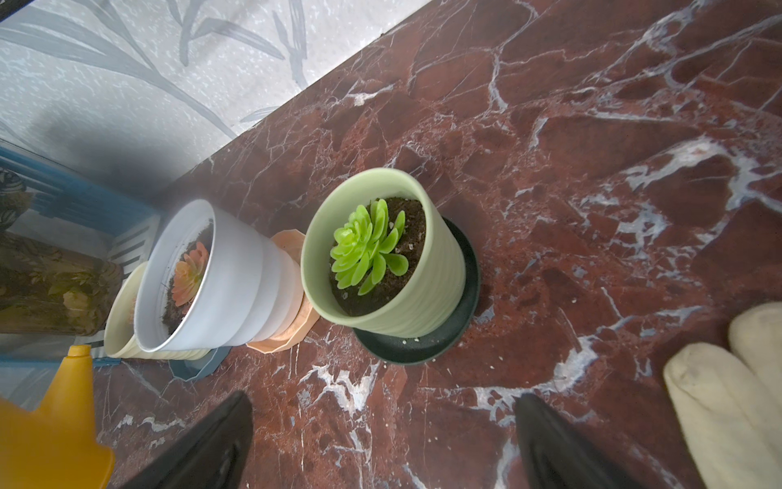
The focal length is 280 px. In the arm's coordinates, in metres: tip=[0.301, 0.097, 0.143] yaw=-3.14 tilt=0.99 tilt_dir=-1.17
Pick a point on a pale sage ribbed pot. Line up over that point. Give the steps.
Pale sage ribbed pot: at (426, 288)
Spot straight below the gripper: (478, 390)
Offset right in the image ≈ -0.005 m
Offset up in the image ≈ 0.053 m
Image right, in the arm's axes = (cos(yaw), sin(yaw)) = (cos(-3.14), sin(-3.14)) = (-1.000, -0.002)
Image up, in the arm's axes = (-sin(yaw), cos(yaw)) = (0.002, -1.000)
Move = offset right × image right + offset up × image up = -0.005 × (-1.000, -0.002) + 0.053 × (0.002, -1.000) = (0.005, -0.053) m
New position = tip + move = (0.301, 0.097) + (0.005, -0.053) = (0.306, 0.044) m
Distance to move = √(0.005² + (-0.053)²) = 0.053 m
Lined up already (within 0.02 m)? 0.053 ≥ 0.02, so no
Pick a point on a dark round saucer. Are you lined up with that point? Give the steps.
Dark round saucer: at (422, 345)
Spot straight below the gripper: (478, 390)
Offset right in the image ≈ -0.042 m
Offset up in the image ≈ 0.031 m
Image right, in the arm's axes = (cos(yaw), sin(yaw)) = (cos(-3.14), sin(-3.14)) = (-1.000, -0.002)
Image up, in the arm's axes = (-sin(yaw), cos(yaw)) = (0.002, -1.000)
Move = offset right × image right + offset up × image up = -0.042 × (-1.000, -0.002) + 0.031 × (0.002, -1.000) = (0.042, -0.031) m
New position = tip + move = (0.301, 0.097) + (0.042, -0.031) = (0.343, 0.066) m
Distance to move = √(0.042² + (-0.031)²) = 0.052 m
Lined up (within 0.02 m)? 0.052 ≥ 0.02, so no
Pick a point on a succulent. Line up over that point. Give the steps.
Succulent: at (367, 245)
Spot straight below the gripper: (478, 390)
Offset right in the image ≈ -0.043 m
Offset up in the image ≈ 0.084 m
Image right, in the arm's axes = (cos(yaw), sin(yaw)) = (cos(-3.14), sin(-3.14)) = (-1.000, -0.002)
Image up, in the arm's axes = (-sin(yaw), cos(yaw)) = (0.002, -1.000)
Move = offset right × image right + offset up × image up = -0.043 × (-1.000, -0.002) + 0.084 × (0.002, -1.000) = (0.043, -0.084) m
New position = tip + move = (0.301, 0.097) + (0.043, -0.084) = (0.344, 0.013) m
Distance to move = √(0.043² + (-0.084)²) = 0.094 m
Lined up already (within 0.02 m)? 0.094 ≥ 0.02, so no
